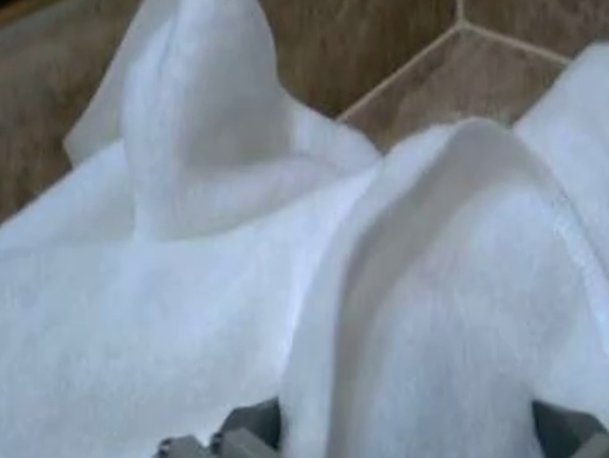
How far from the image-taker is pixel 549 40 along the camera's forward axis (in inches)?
14.78

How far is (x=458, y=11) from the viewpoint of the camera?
0.44 metres

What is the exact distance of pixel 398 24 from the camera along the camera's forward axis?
407 mm

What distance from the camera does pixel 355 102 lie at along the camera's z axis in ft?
1.30

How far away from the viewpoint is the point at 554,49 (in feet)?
1.23

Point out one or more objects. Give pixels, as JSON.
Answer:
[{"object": "towel", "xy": [412, 262]}]
